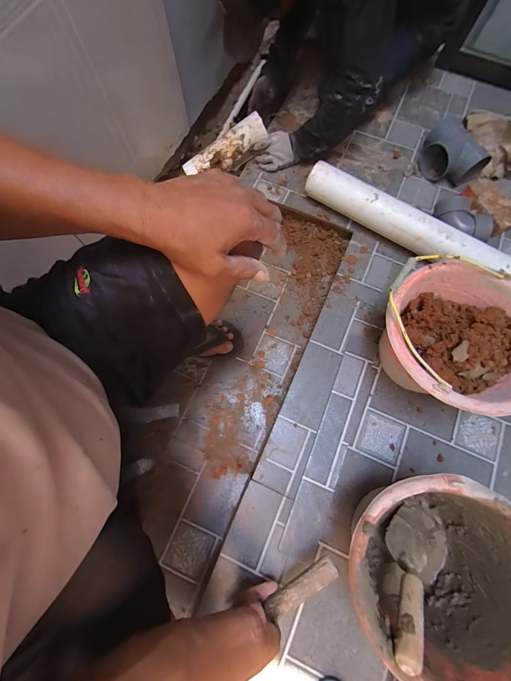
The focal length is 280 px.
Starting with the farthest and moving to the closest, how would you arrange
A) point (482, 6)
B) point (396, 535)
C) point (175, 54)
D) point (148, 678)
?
point (482, 6), point (175, 54), point (396, 535), point (148, 678)

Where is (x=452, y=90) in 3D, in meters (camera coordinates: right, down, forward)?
(0.693, -0.880, 0.993)

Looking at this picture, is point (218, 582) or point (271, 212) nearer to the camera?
point (271, 212)

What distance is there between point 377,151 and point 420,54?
0.911 feet

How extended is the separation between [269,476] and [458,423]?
45.3 centimetres

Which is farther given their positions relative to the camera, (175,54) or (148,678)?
(175,54)

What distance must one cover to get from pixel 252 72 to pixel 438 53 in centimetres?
65.5

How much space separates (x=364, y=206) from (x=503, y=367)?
47.9 cm

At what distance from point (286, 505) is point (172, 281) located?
1.744 feet

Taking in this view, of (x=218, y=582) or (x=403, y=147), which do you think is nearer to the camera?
(x=218, y=582)

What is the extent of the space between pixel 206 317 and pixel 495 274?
56.0 centimetres

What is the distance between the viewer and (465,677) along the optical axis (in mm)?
394

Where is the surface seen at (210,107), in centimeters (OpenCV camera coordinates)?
(-15.0, -77.9, 94.1)

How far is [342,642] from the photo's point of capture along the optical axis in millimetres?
536

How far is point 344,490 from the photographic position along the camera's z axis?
0.60 metres

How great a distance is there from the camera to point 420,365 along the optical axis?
495mm

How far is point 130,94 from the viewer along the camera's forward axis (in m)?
0.80

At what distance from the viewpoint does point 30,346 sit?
0.909ft

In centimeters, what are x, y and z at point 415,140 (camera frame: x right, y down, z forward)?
(51.0, -63.8, 90.2)

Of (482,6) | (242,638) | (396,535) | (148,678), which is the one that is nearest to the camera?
(148,678)

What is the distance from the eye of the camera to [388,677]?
51.5cm

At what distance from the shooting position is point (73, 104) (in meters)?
0.78

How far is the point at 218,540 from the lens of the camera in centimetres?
64.4
